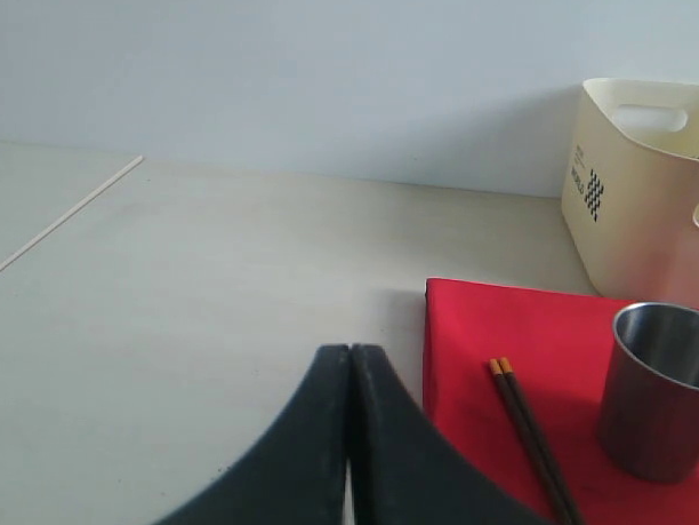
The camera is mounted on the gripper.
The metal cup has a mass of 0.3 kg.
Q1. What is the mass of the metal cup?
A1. 0.3 kg

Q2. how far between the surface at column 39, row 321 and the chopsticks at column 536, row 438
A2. That's roughly 35 cm.

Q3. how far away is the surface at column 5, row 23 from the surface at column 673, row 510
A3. Roughly 73 cm.

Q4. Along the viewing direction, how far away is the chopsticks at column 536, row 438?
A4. Depth: 32 cm.

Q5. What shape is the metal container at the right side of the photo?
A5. Cylindrical, open at the top

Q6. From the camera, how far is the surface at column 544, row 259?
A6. The surface at column 544, row 259 sits about 52 cm away.

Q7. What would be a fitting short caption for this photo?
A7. Gripper over a table with tableware

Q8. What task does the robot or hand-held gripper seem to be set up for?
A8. Tabletop pick-and-place, perhaps with chopsticks and a cup

